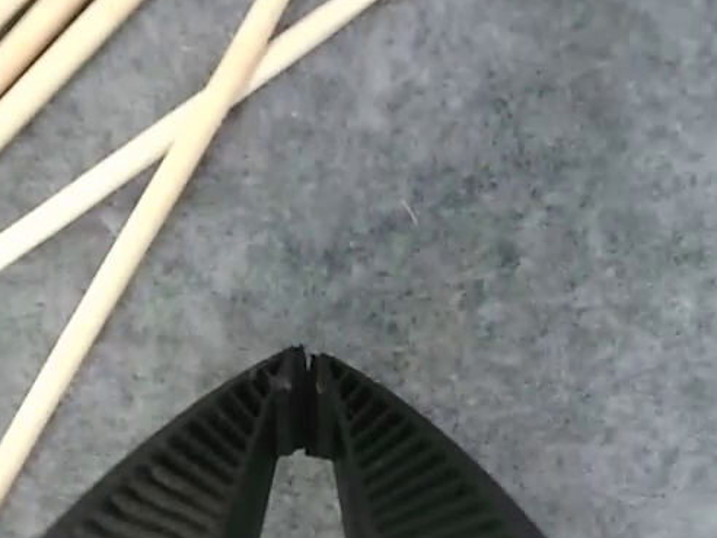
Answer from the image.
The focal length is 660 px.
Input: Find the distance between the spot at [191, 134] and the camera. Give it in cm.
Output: 13.5 centimeters.
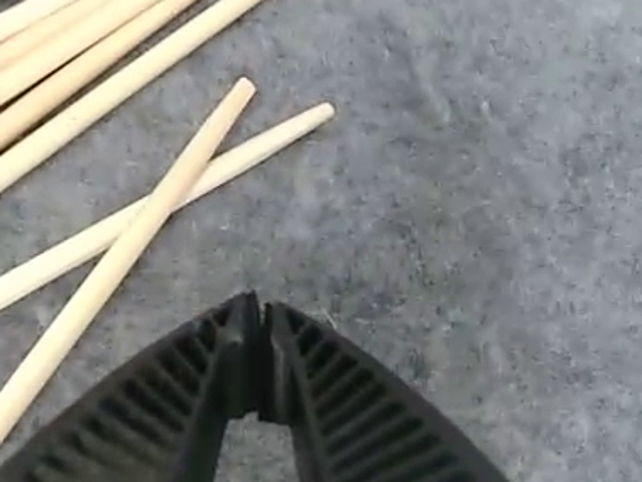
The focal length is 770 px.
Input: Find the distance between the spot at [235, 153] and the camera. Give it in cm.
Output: 16.5 centimeters.
